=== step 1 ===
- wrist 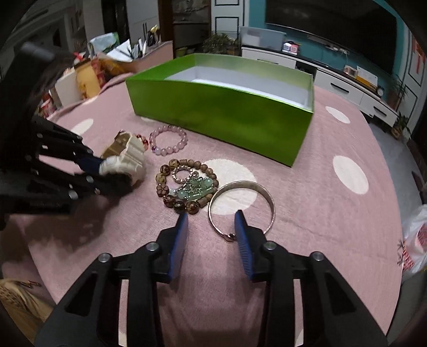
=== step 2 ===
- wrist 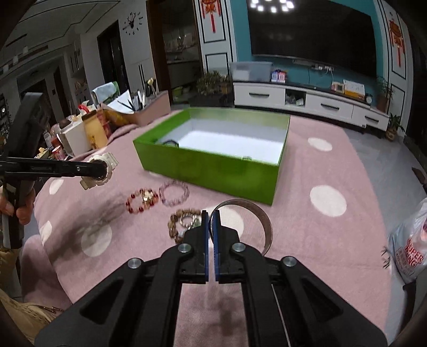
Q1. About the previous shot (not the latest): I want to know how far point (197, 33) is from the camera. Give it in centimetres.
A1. 261.8 cm

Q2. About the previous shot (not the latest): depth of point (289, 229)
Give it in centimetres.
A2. 13.2 cm

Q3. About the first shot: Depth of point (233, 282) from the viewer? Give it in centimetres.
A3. 10.6 cm

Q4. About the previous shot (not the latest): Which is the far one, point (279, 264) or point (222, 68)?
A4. point (222, 68)

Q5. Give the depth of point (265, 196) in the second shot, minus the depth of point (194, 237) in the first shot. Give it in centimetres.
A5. 9.3 cm

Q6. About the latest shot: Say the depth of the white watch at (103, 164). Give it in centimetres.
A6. 19.2 cm

